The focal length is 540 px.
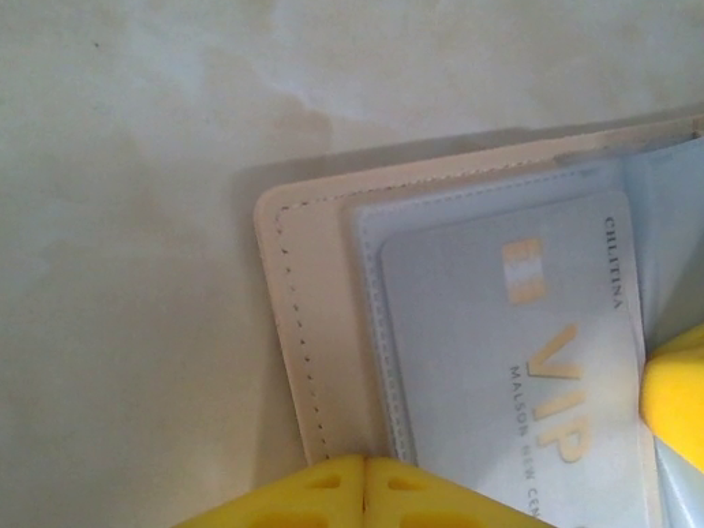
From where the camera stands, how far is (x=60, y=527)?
0.08 m

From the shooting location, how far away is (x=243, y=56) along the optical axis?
8.7cm

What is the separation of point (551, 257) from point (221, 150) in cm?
6.5

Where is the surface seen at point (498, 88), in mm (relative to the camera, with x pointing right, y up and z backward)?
(28, 34, -104)

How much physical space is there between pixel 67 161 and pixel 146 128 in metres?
0.01

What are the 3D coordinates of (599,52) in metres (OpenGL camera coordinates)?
(0.052, 0.044, -0.113)

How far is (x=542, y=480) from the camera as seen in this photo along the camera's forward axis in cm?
10.3

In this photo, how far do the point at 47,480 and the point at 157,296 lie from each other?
0.03 m

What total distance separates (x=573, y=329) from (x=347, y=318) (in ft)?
0.16

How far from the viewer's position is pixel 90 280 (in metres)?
0.08

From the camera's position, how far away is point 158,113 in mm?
83

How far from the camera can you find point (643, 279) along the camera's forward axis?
11.1 centimetres

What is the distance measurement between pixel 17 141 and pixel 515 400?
0.09 m

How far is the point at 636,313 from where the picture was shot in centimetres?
11.1

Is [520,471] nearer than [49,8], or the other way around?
[49,8]

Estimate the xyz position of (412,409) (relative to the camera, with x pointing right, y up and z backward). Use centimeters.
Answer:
(1.1, -2.6, -9.5)

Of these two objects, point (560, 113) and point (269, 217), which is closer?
point (269, 217)

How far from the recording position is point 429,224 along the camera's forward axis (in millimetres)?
98

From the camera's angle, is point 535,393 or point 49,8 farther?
point 535,393

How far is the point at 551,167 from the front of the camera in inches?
4.27

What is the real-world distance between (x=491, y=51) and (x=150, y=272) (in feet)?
0.24
